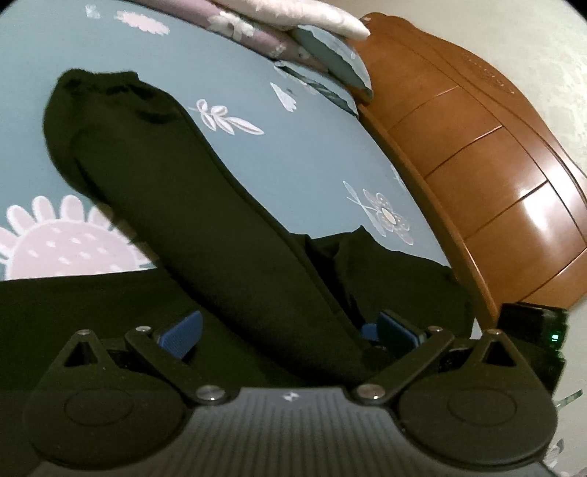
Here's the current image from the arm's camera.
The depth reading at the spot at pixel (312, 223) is 351 millimetres.
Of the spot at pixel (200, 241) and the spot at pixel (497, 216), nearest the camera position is the spot at pixel (200, 241).
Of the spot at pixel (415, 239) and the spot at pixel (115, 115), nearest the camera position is the spot at pixel (115, 115).
